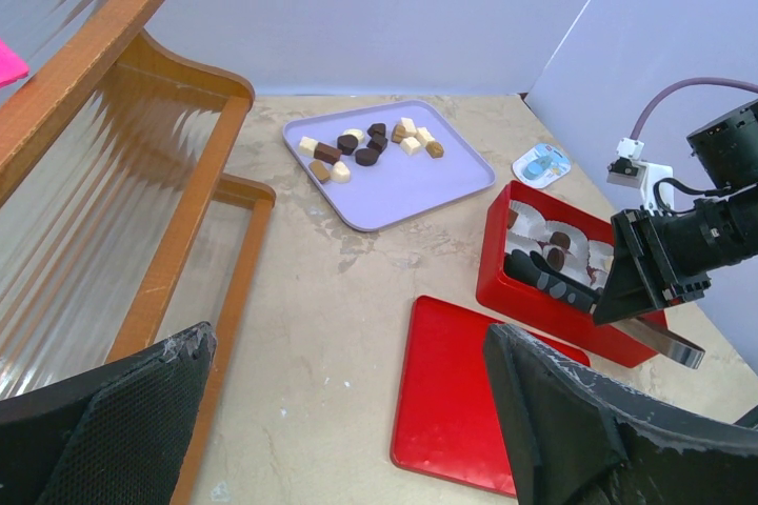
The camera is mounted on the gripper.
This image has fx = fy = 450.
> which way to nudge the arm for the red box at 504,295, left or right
right
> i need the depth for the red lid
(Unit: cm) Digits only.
45.9
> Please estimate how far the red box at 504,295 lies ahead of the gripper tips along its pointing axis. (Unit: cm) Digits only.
26.3
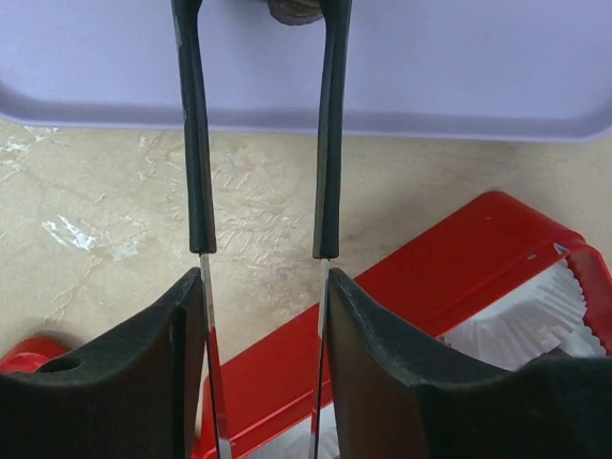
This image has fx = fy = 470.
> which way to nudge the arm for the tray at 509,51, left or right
right
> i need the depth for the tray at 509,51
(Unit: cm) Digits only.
20.8
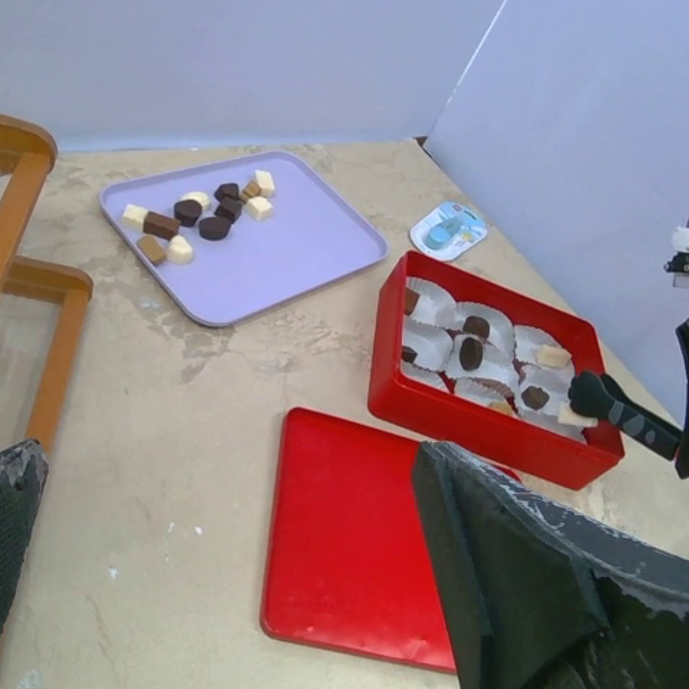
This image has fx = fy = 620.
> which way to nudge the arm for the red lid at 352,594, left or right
right
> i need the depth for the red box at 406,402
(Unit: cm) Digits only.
57.8
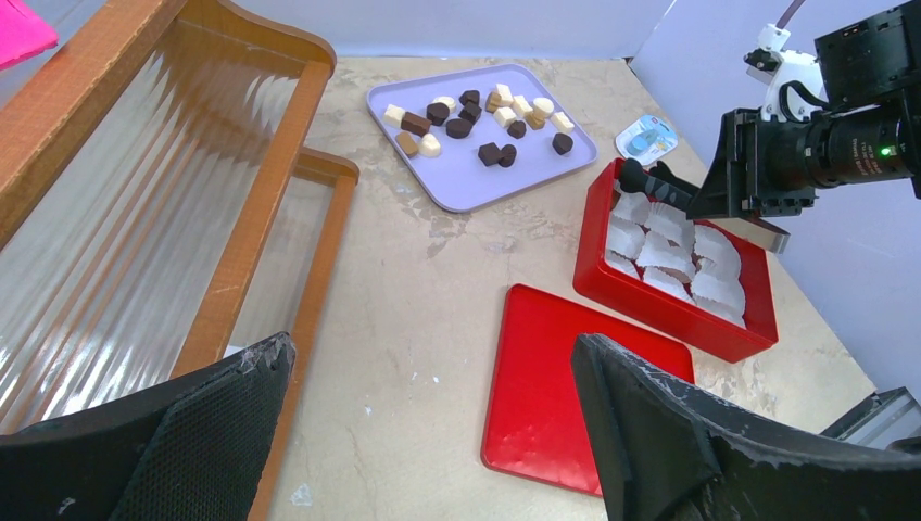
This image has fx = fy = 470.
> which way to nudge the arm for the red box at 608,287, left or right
right
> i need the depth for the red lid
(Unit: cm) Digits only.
45.4
